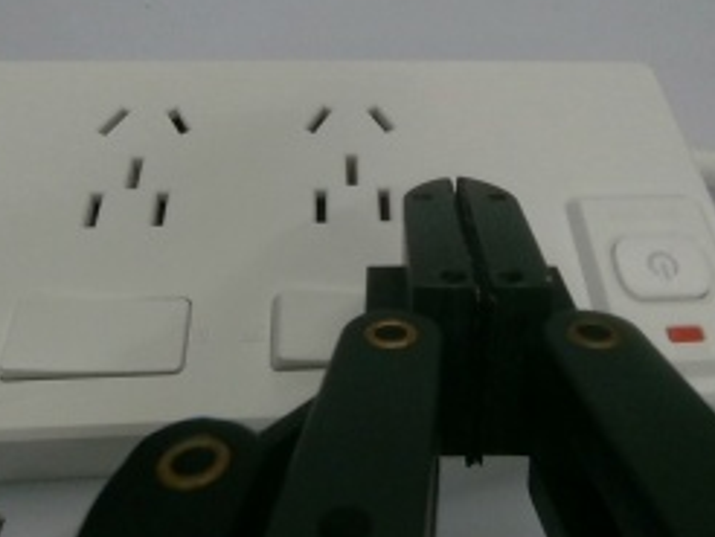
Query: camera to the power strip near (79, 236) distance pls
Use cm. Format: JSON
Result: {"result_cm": 11.8}
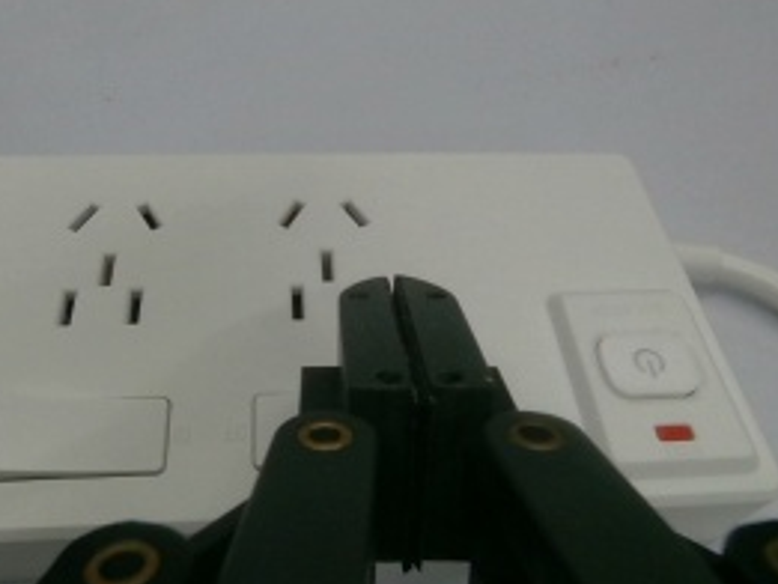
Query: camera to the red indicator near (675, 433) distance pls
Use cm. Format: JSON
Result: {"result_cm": 11.2}
